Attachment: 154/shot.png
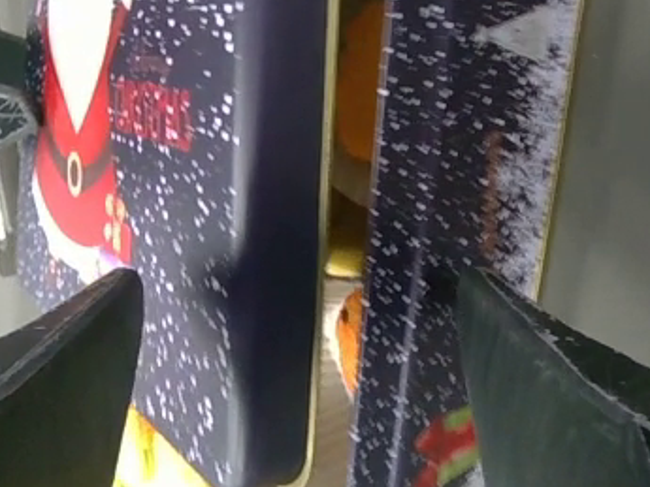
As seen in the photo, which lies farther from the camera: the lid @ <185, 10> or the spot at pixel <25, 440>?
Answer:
The more distant is the lid @ <185, 10>.
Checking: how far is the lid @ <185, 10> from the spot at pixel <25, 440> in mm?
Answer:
93 millimetres or so.
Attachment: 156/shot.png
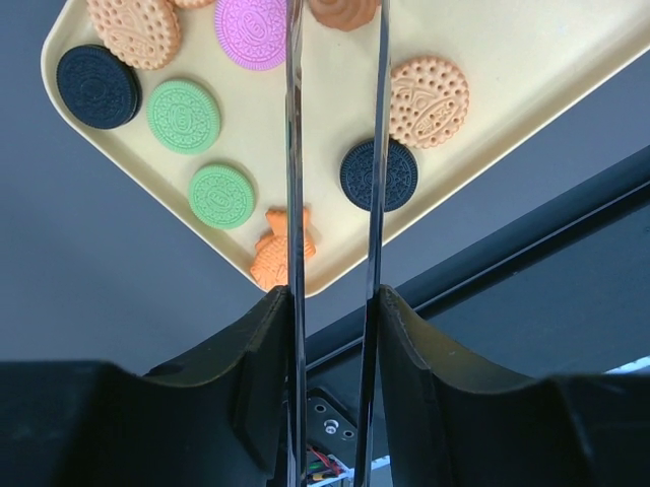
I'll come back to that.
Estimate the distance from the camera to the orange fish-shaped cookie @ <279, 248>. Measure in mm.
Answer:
It's about 266 millimetres away.
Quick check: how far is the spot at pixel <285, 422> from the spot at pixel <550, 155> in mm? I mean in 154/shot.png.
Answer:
approx 79 millimetres
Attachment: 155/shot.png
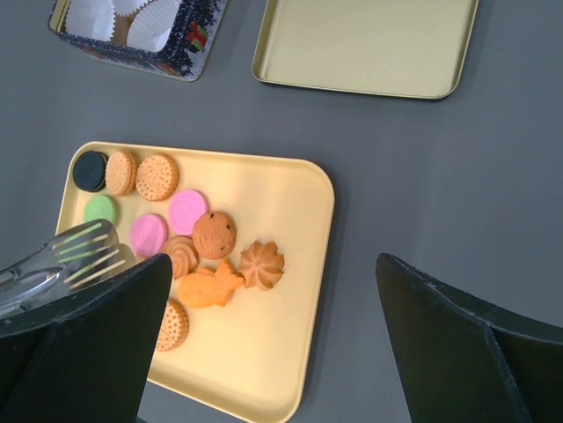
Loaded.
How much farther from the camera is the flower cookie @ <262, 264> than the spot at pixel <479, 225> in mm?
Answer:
I'd say 46 millimetres.
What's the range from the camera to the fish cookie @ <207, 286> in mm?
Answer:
Depth: 308 millimetres.
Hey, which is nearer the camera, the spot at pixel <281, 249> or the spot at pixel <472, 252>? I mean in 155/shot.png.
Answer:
Should be the spot at pixel <472, 252>.
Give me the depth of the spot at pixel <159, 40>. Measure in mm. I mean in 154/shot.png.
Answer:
Roughly 159 millimetres from the viewpoint.
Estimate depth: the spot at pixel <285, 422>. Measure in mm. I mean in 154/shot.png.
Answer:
Close to 149 millimetres.
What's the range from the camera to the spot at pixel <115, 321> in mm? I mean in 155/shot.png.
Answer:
98 millimetres from the camera.
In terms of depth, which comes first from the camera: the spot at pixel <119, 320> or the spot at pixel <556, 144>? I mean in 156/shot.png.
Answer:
I'd say the spot at pixel <556, 144>.
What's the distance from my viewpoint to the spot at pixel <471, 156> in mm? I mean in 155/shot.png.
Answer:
Maybe 257 millimetres.
